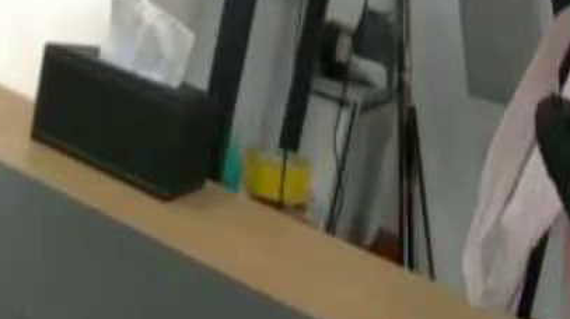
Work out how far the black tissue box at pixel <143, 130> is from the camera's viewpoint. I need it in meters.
0.804 m
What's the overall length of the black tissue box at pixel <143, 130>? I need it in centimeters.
23.5 cm
